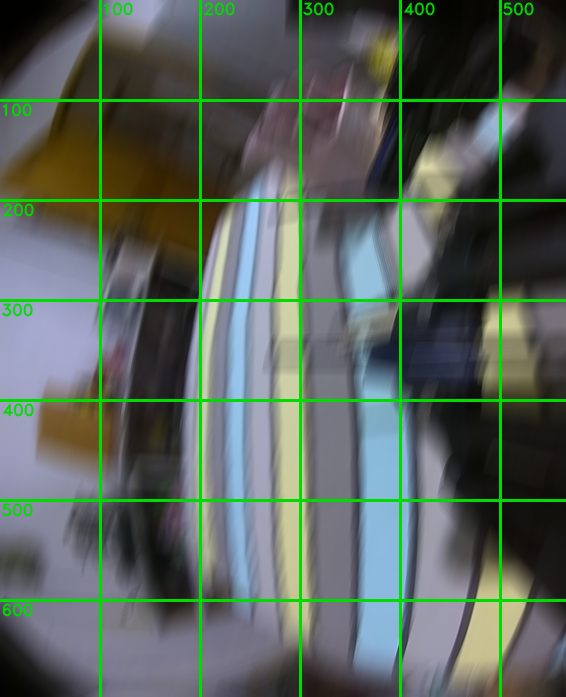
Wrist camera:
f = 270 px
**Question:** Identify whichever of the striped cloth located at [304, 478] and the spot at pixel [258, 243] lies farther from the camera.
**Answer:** The spot at pixel [258, 243].

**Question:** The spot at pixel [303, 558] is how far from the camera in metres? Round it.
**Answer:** Approx. 0.21 m.

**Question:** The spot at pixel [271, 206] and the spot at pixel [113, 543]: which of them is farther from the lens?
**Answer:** The spot at pixel [113, 543].

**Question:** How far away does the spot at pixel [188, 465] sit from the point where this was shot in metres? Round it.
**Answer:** Approx. 0.42 m.

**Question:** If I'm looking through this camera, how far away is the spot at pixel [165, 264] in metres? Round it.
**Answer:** Approx. 1.22 m.

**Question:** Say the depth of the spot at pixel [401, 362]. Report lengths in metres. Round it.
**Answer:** Approx. 0.10 m.

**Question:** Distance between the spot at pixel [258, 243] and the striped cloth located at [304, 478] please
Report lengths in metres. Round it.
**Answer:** Approx. 0.36 m.

